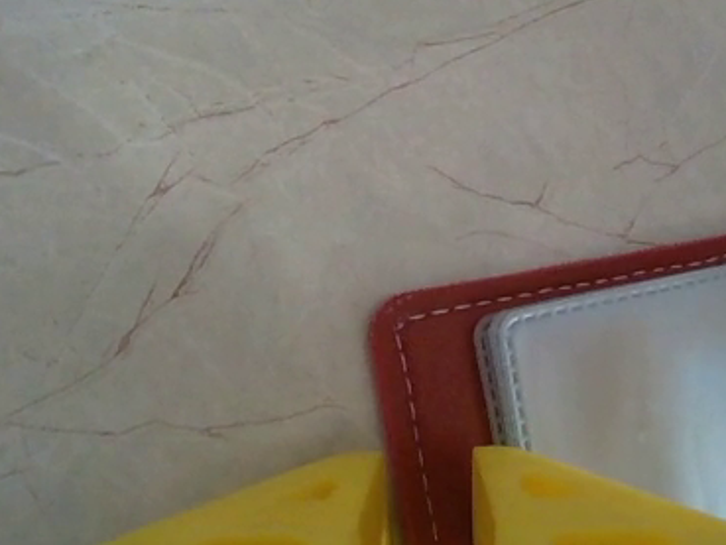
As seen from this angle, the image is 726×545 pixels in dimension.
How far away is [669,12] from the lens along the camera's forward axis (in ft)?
0.375

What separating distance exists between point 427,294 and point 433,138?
0.021 m

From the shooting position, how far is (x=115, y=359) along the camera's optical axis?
0.092m

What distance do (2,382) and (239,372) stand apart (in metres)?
0.025

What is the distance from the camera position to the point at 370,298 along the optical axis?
3.92 inches

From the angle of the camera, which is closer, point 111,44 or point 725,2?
point 111,44

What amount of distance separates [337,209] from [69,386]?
37 mm

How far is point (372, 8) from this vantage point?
4.01 inches

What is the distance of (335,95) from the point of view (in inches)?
3.93

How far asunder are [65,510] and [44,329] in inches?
0.78

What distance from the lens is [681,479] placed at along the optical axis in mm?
101

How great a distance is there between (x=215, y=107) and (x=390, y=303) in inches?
1.30

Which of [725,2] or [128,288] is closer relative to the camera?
[128,288]

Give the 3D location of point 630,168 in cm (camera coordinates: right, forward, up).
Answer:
(4.0, 11.1, 1.5)

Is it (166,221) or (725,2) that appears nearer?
(166,221)

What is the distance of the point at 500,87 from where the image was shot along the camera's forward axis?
0.348 feet

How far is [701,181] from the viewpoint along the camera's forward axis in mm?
114

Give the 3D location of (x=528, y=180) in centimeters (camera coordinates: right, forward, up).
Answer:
(2.3, 10.6, 1.3)

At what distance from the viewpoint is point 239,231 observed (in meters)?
0.096

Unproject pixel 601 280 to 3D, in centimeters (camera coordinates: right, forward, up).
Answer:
(3.4, 10.8, -0.1)

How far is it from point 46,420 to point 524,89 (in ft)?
0.241
